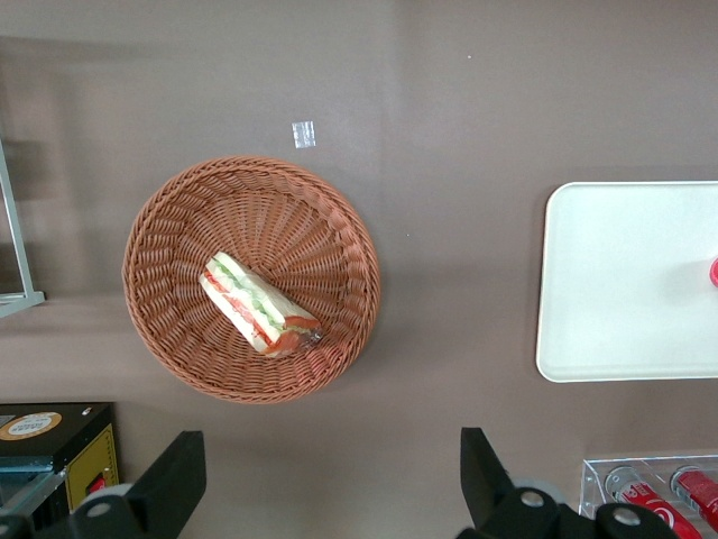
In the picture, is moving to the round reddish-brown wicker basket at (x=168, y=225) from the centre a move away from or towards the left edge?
towards
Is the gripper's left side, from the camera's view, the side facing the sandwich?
yes
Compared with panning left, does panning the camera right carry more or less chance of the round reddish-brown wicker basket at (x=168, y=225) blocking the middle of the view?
less
